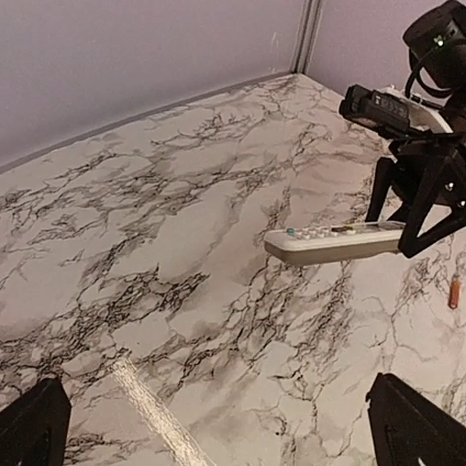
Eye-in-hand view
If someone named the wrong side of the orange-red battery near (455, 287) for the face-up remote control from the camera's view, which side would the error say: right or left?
right
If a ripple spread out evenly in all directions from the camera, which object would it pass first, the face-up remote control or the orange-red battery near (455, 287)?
the face-up remote control
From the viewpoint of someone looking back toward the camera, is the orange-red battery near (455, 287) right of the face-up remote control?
no
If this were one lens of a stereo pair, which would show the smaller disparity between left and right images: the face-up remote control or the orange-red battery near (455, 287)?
the orange-red battery
